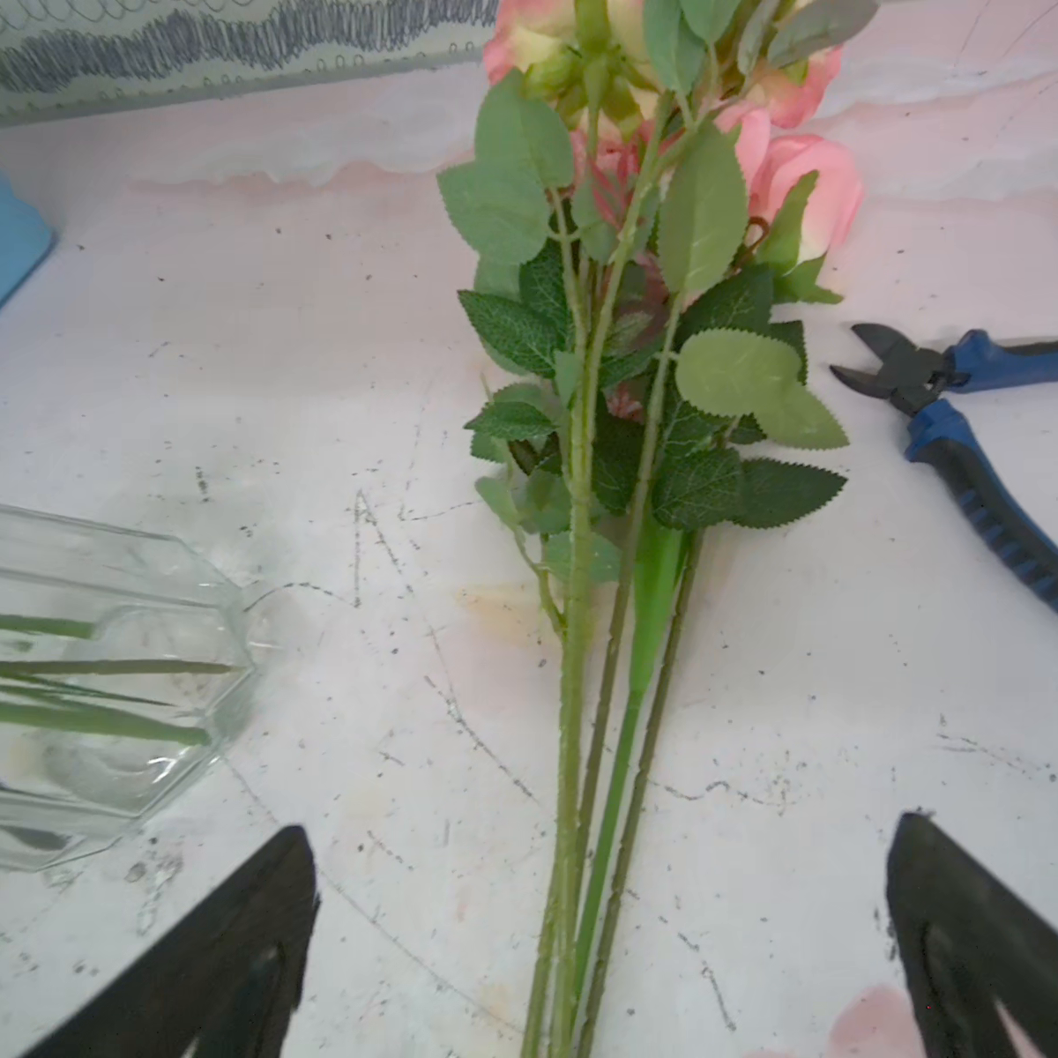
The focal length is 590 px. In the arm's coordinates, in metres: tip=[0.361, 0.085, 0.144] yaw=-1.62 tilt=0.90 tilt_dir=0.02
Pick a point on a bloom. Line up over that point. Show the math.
Bloom: pixel (798, 156)
Spot straight below the gripper: (626, 833)
Offset right in the picture ≈ 0.077 m
Offset up in the picture ≈ 0.234 m
Picture right, in the arm's axes = (cos(yaw), sin(yaw)) = (cos(-1.62), sin(-1.62)) = (-0.049, -0.999)
Picture up, in the arm's axes = (-sin(yaw), cos(yaw)) = (0.999, -0.049)
Move = offset right × picture right + offset up × picture up = 0.077 × (-0.049, -0.999) + 0.234 × (0.999, -0.049) = (0.230, -0.088) m
Goal = tip + move = (0.361, 0.085) + (0.230, -0.088) = (0.591, -0.003) m
Length of the move = √(0.230² + (-0.088)²) = 0.246 m
Lined up already (within 0.02 m)? 0.246 ≥ 0.02, so no
